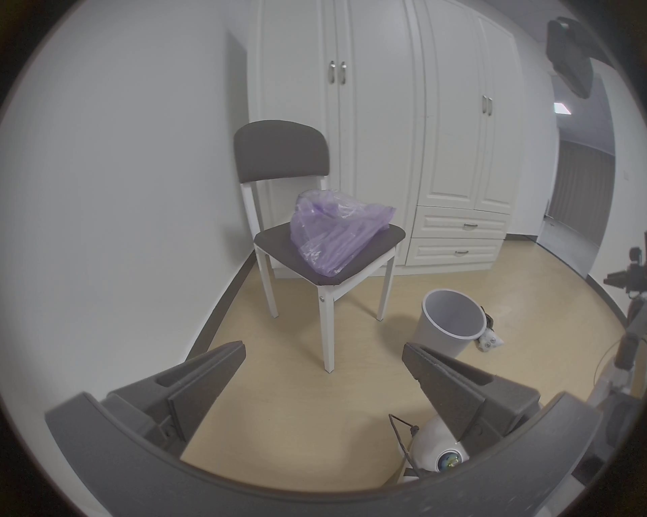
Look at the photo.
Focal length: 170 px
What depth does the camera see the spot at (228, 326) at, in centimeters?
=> 73.7cm.
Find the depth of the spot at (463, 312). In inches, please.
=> 20.6in.
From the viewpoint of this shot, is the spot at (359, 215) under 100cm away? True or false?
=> True.
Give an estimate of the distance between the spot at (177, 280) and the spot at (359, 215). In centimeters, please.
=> 66.5cm.
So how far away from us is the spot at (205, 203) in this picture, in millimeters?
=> 685mm.
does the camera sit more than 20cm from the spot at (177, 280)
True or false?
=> True.
